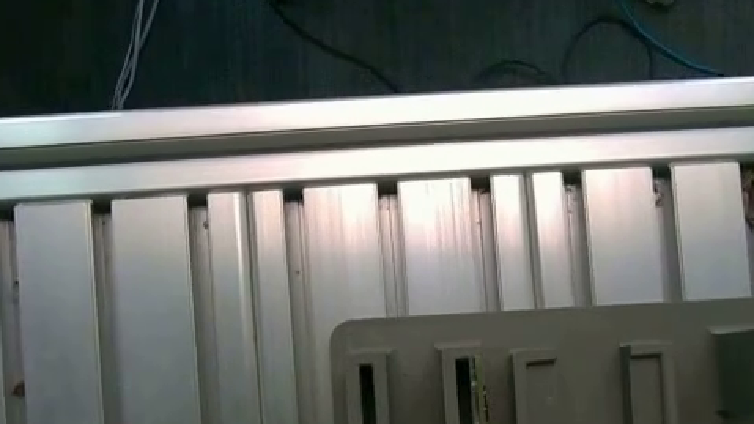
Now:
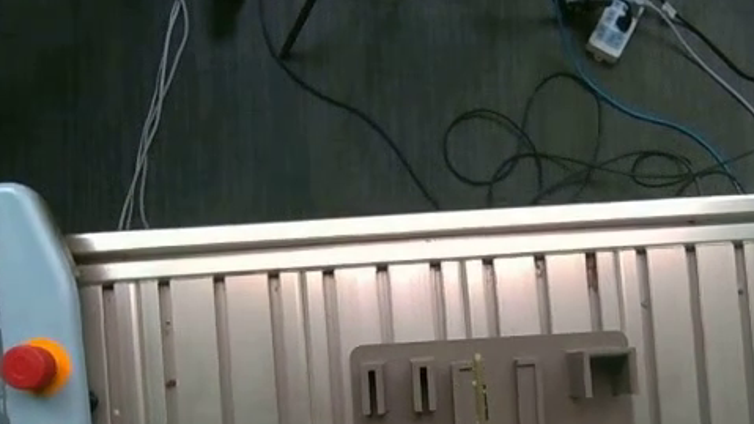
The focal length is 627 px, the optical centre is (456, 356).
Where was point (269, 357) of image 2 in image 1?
[189, 341]
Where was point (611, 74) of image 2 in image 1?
[665, 20]
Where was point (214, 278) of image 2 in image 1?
[94, 203]
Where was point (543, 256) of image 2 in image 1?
[668, 166]
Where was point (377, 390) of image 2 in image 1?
[376, 398]
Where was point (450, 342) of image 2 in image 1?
[509, 316]
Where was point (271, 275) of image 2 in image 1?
[194, 198]
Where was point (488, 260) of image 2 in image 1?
[573, 174]
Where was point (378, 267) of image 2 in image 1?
[381, 184]
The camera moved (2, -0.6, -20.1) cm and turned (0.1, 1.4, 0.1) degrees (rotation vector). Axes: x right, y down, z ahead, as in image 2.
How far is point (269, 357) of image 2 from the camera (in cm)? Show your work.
Match in image 1: (189, 341)
Lens distortion: small
Without the rotation = (189, 341) rotated by (-0.1, -1.4, -0.1) degrees = (171, 342)
Shift in x = 171 − 269 = -98 px
Pixels from centre = 171 − 456 = -285 px
Depth = (focal length × move right − pixels from centre × move ahead) ÷ shift = (627 × 2 − (-285) × (-20.1)) ÷ (-98) = (1254 − 5728.5) ÷ (-98) = -4474.5 ÷ (-98) = 45.7 cm
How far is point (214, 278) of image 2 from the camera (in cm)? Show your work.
Match in image 1: (94, 203)
Lens distortion: small
Without the rotation = (94, 203) rotated by (-0.1, -1.4, -0.1) degrees = (73, 203)
Shift in x = 73 − 214 = -141 px
Pixels from centre = 73 − 456 = -383 px
Depth = (focal length × move right − pixels from centre × move ahead) ÷ shift = (627 × 2 − (-383) × (-20.1)) ÷ (-141) = (1254 − 7698.3) ÷ (-141) = -6444.3 ÷ (-141) = 45.7 cm
